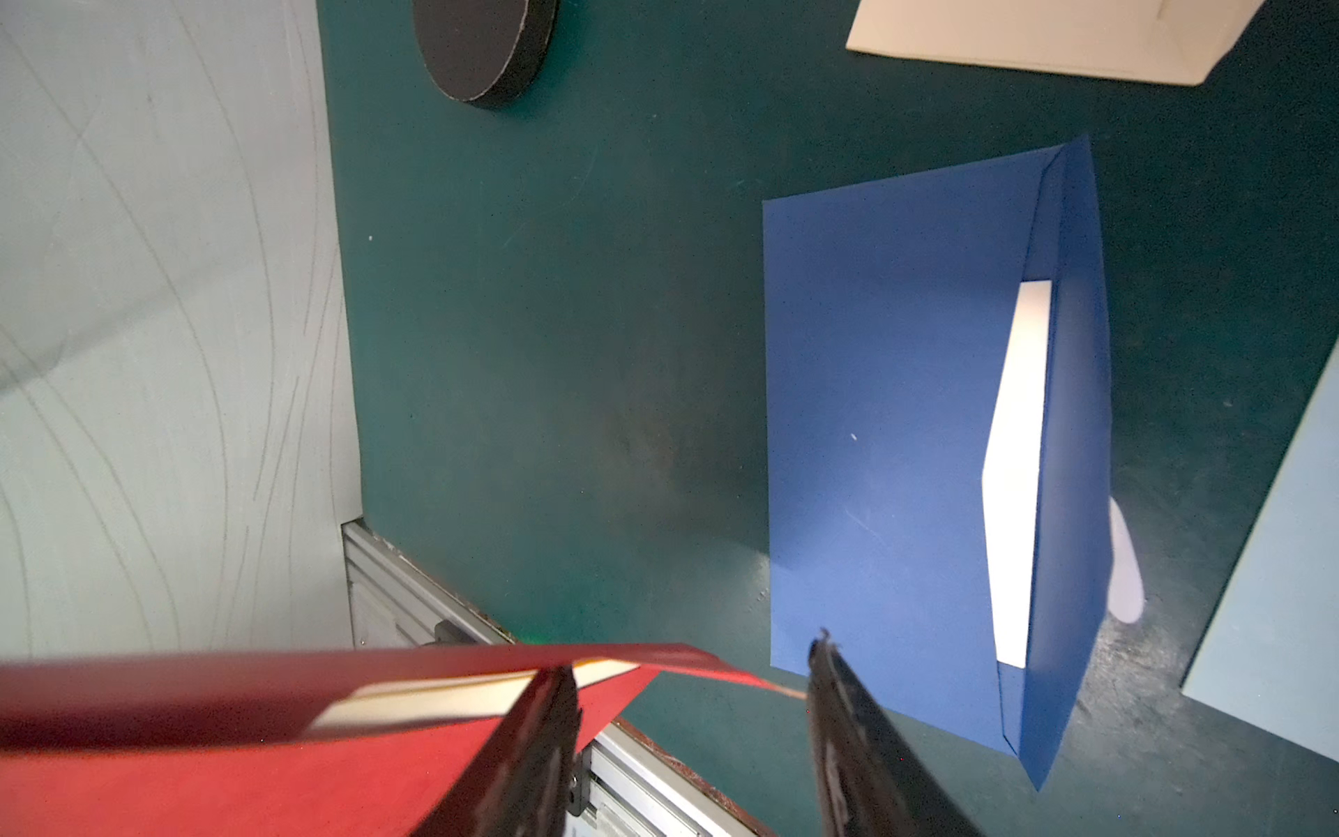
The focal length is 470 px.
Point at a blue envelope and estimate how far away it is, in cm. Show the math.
Location: (904, 266)
Opposite edges: (934, 171), (945, 729)
Span in the image = √((945 - 934)² + (729 - 171)²) = 558 px
Real span ≈ 21.6 cm
Distance from the camera = focal length × real span / span in the image = 470 × 21.6 / 558 = 18.2 cm
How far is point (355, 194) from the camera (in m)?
0.427
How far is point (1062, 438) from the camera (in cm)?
16.5
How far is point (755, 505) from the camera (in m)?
0.240
